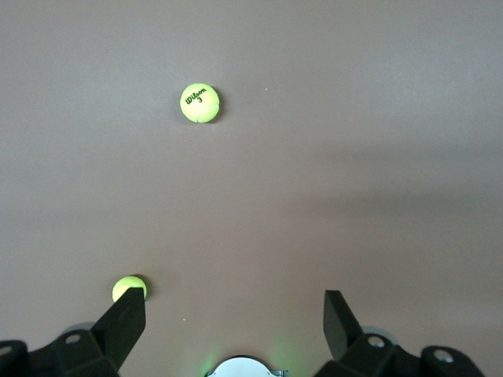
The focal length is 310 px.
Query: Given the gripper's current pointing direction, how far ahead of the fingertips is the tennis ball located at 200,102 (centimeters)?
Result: Still 37.2 cm.
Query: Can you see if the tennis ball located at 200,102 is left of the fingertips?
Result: Yes
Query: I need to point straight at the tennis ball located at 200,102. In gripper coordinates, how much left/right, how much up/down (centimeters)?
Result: It's 8.2 cm left and 18.3 cm up.
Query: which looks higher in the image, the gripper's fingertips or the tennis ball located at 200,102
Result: The tennis ball located at 200,102 is higher in the image.
